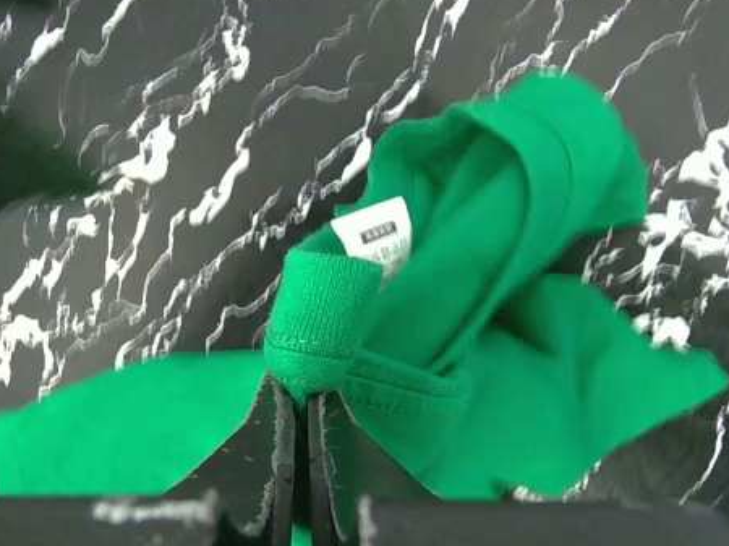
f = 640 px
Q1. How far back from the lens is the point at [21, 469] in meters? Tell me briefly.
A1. The point at [21, 469] sits 0.367 metres from the camera.

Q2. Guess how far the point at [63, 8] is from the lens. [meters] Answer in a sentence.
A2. By my estimate, the point at [63, 8] is 0.424 metres from the camera.

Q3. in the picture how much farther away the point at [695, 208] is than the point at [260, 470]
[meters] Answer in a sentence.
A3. How much farther the point at [695, 208] is than the point at [260, 470] from the camera: 0.237 metres.

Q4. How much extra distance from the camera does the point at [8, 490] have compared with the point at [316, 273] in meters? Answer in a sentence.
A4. Depth-wise, the point at [8, 490] exceeds the point at [316, 273] by 0.243 metres.

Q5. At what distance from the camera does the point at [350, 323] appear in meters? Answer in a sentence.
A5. In this image, the depth of the point at [350, 323] is roughly 0.125 metres.

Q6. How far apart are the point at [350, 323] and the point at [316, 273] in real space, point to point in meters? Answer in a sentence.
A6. The point at [316, 273] lies at a distance from the point at [350, 323] of about 0.012 metres.

